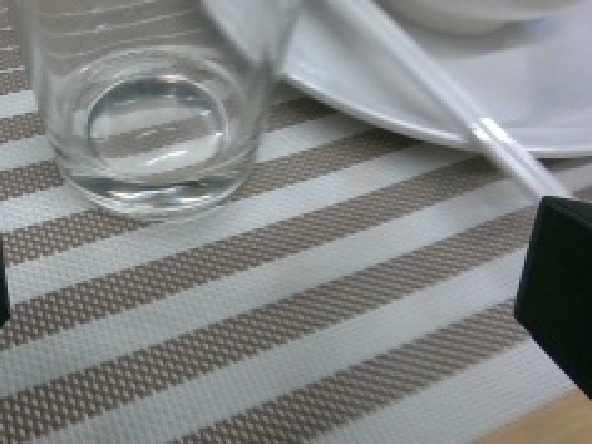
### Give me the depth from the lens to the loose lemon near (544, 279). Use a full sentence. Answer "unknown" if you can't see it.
unknown

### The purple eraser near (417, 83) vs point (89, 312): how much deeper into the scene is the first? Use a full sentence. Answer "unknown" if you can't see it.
unknown

